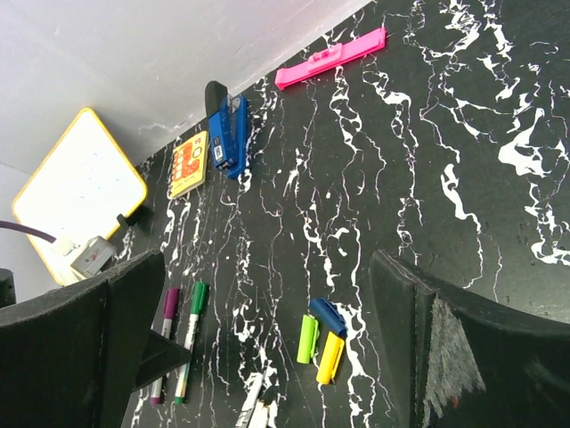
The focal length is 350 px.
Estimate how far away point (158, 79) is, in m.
0.581
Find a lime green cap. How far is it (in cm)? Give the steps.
Location: (309, 329)
Endpoints: (304, 363), (312, 317)
Span in pixels = √((312 - 304)² + (363 - 317)²) = 47 px
Real span ≈ 4.1 cm
Distance from the camera = focal length · real span / span in pixels = 350 · 4.1 / 47 = 30.5 cm
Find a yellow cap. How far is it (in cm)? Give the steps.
Location: (335, 343)
Endpoints: (323, 384), (337, 336)
Span in pixels = √((337 - 323)² + (384 - 336)²) = 50 px
Real span ≈ 3.9 cm
Distance from the camera = focal length · real span / span in pixels = 350 · 3.9 / 50 = 27.3 cm
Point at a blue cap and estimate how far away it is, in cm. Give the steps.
Location: (321, 307)
Endpoints: (314, 298), (346, 333)
Span in pixels = √((346 - 314)² + (333 - 298)²) = 47 px
Real span ≈ 4.1 cm
Distance from the camera = focal length · real span / span in pixels = 350 · 4.1 / 47 = 30.5 cm
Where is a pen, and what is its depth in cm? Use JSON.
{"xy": [199, 296], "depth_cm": 43.5}
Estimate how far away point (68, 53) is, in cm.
54.2
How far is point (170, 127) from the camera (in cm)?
67.4
